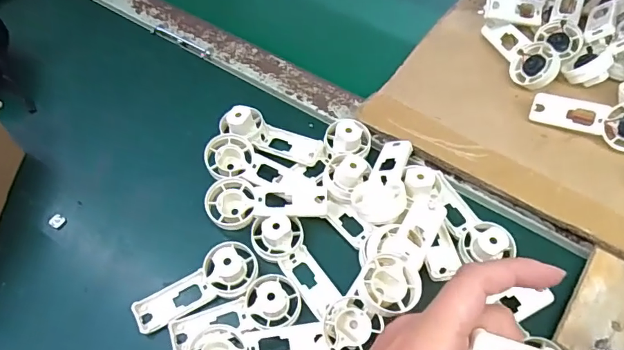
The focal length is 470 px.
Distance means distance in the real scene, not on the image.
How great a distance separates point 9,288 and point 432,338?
308mm

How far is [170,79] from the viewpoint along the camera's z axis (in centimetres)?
45.5

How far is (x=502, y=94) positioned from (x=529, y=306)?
19.8 centimetres

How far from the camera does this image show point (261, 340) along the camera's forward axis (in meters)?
0.307

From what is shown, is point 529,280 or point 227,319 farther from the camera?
point 227,319

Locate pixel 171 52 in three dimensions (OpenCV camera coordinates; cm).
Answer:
(-14.3, -12.4, 46.9)

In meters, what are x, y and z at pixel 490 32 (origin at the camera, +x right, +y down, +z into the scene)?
(0.176, -0.140, 0.463)

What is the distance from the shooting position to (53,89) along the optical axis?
44.4 cm

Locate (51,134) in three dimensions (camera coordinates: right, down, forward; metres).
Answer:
(-0.238, -0.037, 0.420)

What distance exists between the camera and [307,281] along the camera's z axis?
350 mm

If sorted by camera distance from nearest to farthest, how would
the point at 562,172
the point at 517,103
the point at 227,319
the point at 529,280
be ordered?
the point at 529,280, the point at 227,319, the point at 562,172, the point at 517,103

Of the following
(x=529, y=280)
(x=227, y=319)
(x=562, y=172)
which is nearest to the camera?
(x=529, y=280)

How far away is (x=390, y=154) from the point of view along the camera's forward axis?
1.262 feet

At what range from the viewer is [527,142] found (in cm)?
39.7

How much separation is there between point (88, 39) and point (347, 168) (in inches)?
12.22

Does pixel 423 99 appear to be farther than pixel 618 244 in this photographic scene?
Yes

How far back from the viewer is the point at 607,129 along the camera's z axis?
1.273 ft

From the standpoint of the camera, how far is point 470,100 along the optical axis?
42.9cm

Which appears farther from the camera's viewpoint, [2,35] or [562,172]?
[2,35]

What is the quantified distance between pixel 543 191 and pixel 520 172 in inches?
0.88

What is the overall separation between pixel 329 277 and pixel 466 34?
0.955ft

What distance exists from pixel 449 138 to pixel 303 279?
6.88 inches

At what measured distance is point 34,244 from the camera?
35.8 centimetres
